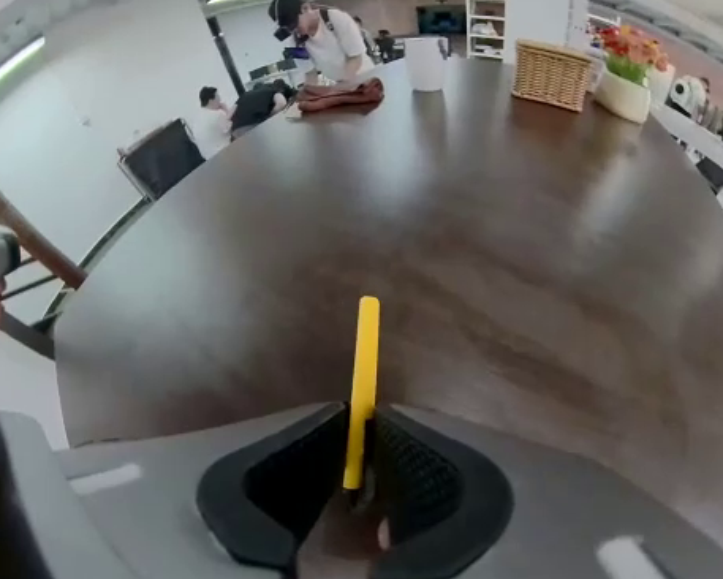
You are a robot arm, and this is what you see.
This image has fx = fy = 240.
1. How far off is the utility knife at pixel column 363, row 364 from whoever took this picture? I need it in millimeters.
around 112 millimeters
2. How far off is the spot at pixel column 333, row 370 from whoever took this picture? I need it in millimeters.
around 113 millimeters
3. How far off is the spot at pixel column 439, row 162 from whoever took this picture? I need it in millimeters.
around 196 millimeters
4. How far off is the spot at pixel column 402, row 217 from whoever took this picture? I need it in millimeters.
around 162 millimeters
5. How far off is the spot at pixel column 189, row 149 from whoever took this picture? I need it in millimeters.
around 2127 millimeters
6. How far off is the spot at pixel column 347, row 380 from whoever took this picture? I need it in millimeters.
around 109 millimeters
